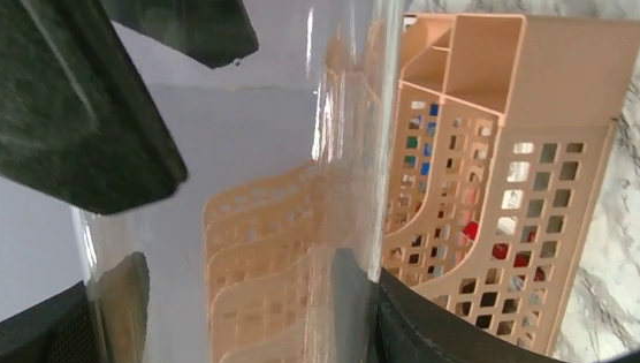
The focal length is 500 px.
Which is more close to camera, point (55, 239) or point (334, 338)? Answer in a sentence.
Point (334, 338) sits closer.
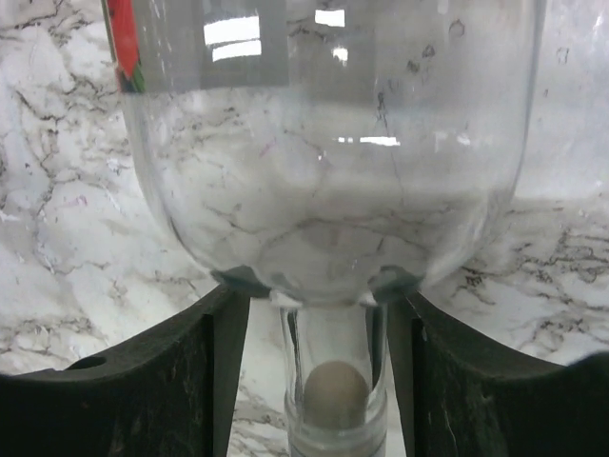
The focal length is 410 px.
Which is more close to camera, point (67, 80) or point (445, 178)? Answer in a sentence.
Point (445, 178) sits closer.
